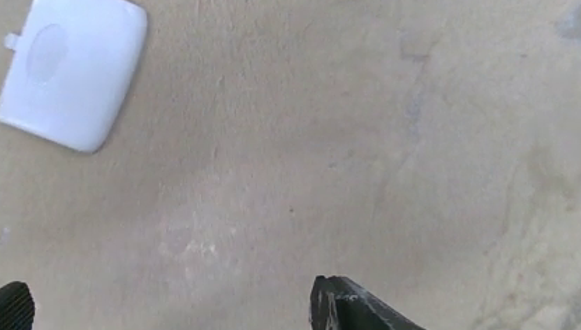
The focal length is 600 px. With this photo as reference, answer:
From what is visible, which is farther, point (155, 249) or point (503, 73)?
point (503, 73)

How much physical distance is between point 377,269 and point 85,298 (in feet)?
0.36

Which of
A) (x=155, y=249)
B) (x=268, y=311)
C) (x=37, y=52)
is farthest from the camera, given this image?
(x=268, y=311)

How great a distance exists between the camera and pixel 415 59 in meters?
0.23

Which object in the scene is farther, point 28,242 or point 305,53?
point 305,53

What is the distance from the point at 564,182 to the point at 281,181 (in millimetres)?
123

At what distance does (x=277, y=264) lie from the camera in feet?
0.73

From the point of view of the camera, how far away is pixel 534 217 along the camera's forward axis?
0.26m

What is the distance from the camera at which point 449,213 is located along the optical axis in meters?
0.24

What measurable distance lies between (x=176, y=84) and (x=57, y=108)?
3.9 centimetres

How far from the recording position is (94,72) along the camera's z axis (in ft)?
0.60

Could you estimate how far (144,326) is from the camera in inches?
8.24

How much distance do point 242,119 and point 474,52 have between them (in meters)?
0.09

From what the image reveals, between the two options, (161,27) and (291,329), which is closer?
(161,27)

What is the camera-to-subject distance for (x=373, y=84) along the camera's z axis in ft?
0.73

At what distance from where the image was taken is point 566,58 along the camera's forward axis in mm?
248

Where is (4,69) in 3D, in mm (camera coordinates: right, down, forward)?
(-89, -30, 177)

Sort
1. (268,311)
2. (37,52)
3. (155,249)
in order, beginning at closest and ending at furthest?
(37,52) < (155,249) < (268,311)

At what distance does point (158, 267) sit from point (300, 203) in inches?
2.22

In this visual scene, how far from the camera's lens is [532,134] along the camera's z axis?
25.0 centimetres

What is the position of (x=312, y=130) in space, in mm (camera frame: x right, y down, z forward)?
(7, -12, 217)

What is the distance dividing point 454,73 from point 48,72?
145 millimetres

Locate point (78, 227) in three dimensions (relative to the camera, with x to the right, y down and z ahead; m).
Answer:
(-0.071, 0.021, 0.194)
